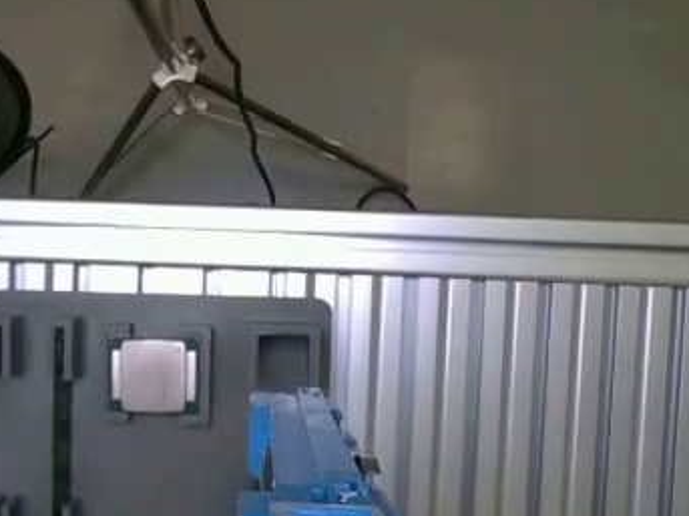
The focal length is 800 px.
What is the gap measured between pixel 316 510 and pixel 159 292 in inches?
14.12

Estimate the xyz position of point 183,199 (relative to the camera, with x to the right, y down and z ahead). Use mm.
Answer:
(-248, -90, 1215)

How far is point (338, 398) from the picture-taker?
47.7cm

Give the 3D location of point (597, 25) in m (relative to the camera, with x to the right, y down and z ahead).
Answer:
(0.392, -0.363, 1.334)

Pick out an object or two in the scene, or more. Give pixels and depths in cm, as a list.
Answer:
- small square chip (151, 372): 44.3 cm
- grey fixture plate (27, 428): 44.0 cm
- slatted table (605, 448): 49.3 cm

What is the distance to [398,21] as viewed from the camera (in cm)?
129.5

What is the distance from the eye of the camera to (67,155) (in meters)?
1.203

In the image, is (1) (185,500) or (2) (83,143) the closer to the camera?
(1) (185,500)

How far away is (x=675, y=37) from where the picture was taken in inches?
53.08

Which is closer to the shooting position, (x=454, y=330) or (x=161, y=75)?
(x=454, y=330)

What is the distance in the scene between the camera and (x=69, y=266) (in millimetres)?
463

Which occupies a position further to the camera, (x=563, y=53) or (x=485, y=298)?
(x=563, y=53)

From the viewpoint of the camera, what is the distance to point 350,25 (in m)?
1.285

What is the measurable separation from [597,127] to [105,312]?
104.4 centimetres

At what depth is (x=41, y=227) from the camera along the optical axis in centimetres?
46.1

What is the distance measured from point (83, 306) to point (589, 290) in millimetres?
303

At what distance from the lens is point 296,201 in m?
1.243

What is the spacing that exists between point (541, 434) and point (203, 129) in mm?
859
